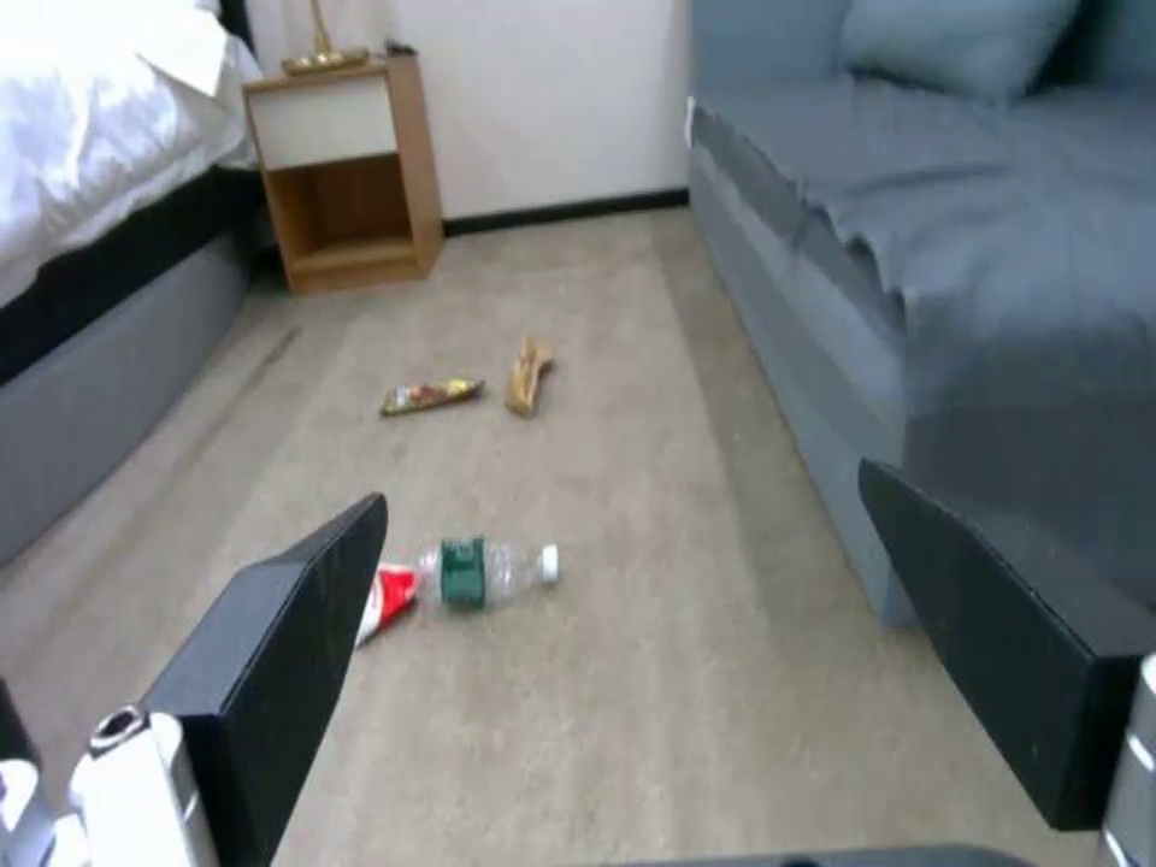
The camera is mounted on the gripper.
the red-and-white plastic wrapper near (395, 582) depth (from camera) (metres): 0.751
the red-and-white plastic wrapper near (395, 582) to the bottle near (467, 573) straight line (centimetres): 10.4
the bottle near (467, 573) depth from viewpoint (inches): 28.2
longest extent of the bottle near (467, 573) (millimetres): 175
